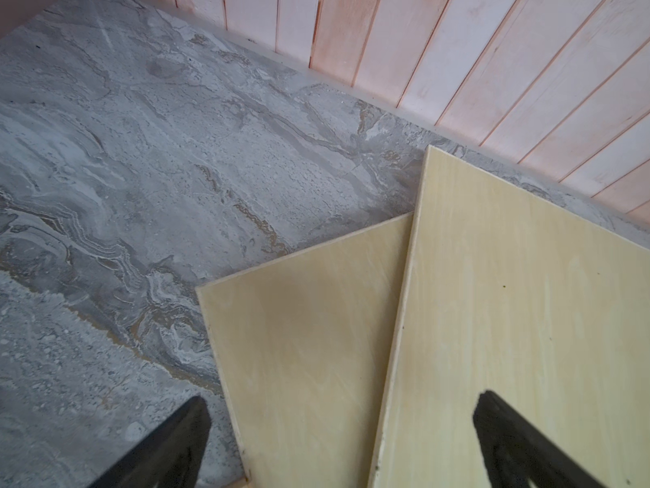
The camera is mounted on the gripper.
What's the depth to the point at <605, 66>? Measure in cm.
~28.2 centimeters

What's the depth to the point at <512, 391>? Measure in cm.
~18.0 centimeters

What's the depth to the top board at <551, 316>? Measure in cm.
~21.1 centimeters

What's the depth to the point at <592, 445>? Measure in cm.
~17.4 centimeters

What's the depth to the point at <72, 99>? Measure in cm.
~27.2 centimeters

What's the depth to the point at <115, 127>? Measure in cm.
~26.9 centimeters

